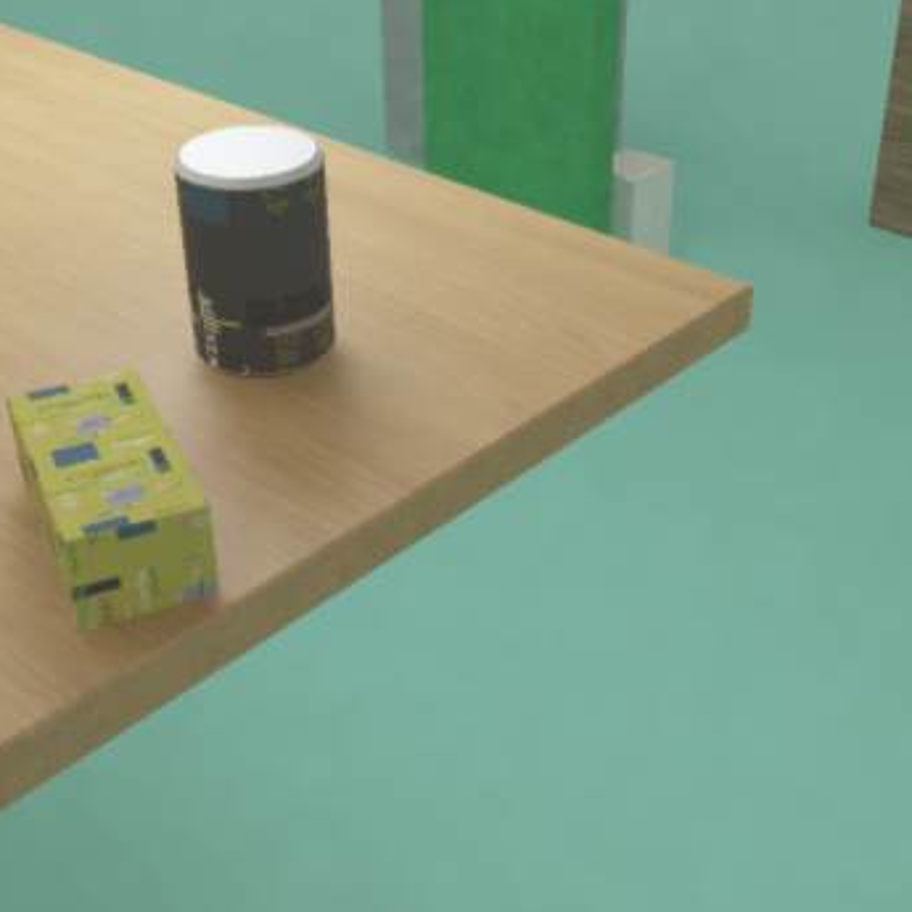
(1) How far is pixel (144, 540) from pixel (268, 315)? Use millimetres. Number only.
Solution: 187
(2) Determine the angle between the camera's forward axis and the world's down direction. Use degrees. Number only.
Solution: 57
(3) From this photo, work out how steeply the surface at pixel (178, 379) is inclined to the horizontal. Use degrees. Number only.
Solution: 0
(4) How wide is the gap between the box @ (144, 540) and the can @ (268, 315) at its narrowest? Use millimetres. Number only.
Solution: 73
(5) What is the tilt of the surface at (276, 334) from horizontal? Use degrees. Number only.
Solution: 90
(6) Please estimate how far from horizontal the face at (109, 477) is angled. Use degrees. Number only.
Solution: 0
